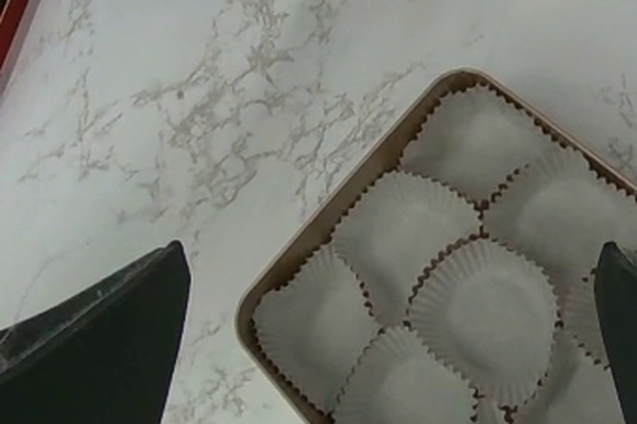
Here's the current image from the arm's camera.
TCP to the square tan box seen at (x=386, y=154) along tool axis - 176 millimetres
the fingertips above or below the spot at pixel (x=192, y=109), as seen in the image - below
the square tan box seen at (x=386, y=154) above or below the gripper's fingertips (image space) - above
